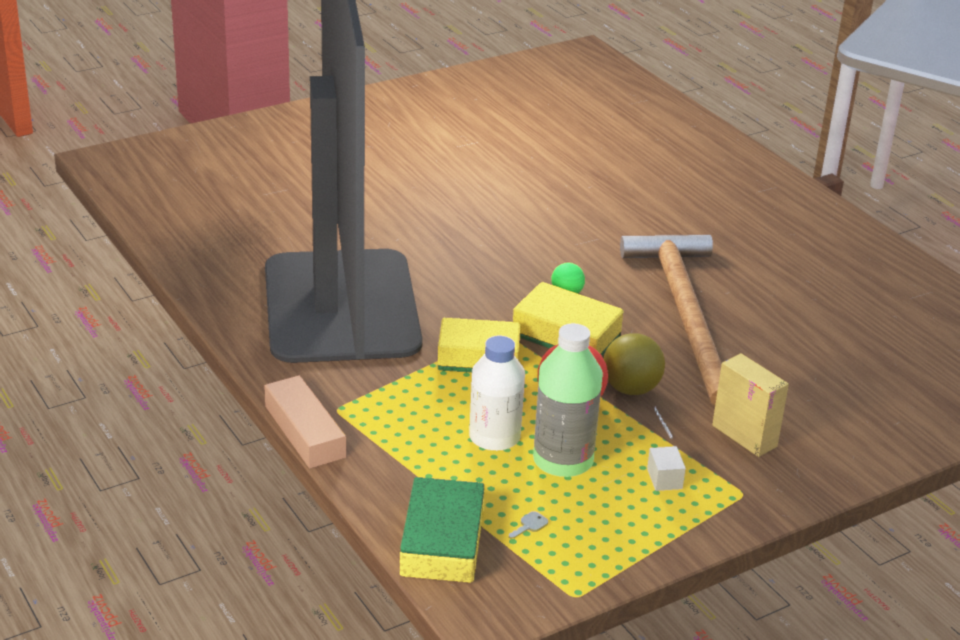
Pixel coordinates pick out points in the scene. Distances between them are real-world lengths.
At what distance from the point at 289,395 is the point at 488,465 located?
22.0 cm

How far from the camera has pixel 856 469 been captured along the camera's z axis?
5.485 feet

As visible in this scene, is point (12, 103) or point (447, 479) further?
point (12, 103)

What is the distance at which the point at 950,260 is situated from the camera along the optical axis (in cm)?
327.8

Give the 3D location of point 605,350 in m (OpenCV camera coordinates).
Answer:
(0.141, 0.034, 1.823)

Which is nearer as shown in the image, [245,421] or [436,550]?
[436,550]

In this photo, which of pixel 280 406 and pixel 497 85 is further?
pixel 497 85

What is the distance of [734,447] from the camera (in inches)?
66.69

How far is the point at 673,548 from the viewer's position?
5.116 feet

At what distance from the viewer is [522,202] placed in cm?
210.2

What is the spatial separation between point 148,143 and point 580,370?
867 mm

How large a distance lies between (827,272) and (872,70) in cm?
109.7

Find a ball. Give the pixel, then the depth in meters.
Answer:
(568, 278), 1.894 meters

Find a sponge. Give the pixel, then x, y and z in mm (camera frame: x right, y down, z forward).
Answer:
[564, 309], at (95, -12, 1831)

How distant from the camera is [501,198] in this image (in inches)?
83.00

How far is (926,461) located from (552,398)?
1.343ft

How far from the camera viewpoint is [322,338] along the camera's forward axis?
1.81 m

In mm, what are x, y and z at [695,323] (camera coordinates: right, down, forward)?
(244, 4, 1839)

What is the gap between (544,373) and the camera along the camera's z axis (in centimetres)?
159.6
